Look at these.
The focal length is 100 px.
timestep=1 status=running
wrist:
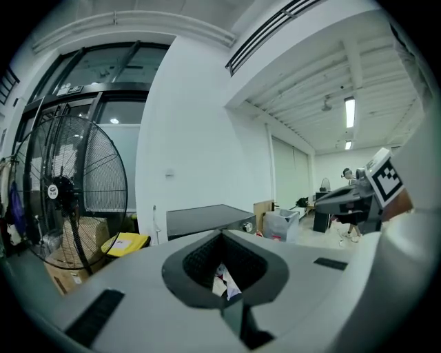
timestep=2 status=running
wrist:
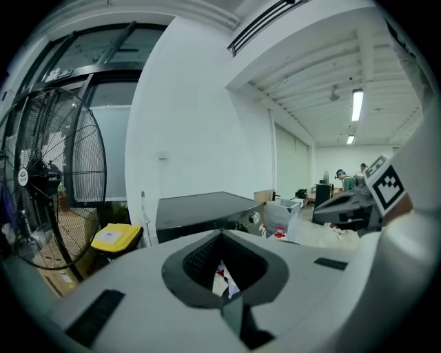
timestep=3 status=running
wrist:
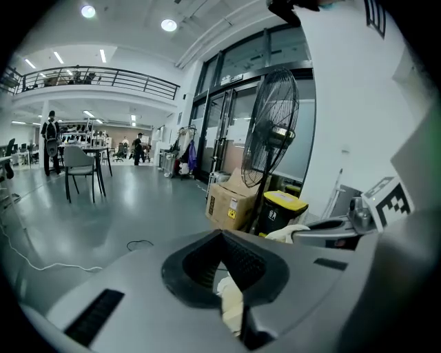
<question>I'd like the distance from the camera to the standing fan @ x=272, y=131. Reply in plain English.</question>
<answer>The depth is 0.57m.</answer>
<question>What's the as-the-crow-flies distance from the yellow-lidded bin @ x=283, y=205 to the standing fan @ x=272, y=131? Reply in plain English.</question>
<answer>0.66m</answer>
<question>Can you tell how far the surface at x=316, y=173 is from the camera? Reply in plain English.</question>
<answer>Approximately 0.89m.</answer>
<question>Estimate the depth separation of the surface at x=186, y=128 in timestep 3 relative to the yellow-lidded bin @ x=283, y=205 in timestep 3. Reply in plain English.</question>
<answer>by 2.00m</answer>
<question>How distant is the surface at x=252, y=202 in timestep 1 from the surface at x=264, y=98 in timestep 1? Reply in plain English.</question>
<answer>Straight line: 2.01m.</answer>
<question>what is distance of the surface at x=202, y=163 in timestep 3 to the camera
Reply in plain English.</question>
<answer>2.97m.</answer>
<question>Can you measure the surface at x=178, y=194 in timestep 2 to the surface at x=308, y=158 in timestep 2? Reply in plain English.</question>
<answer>My estimate is 5.54m.</answer>
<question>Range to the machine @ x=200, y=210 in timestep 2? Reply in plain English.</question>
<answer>It's about 0.53m away.</answer>
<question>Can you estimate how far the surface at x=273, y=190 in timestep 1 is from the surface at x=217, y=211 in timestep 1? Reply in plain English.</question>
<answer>~1.67m</answer>
